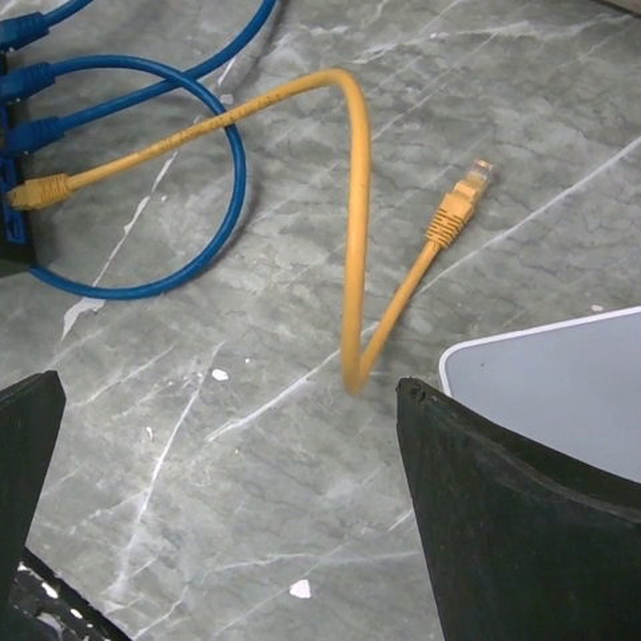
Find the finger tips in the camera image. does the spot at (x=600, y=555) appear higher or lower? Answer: lower
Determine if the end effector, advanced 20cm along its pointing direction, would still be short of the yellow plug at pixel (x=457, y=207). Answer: no
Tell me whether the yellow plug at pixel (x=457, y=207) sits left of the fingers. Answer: no
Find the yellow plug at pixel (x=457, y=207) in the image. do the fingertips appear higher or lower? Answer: lower
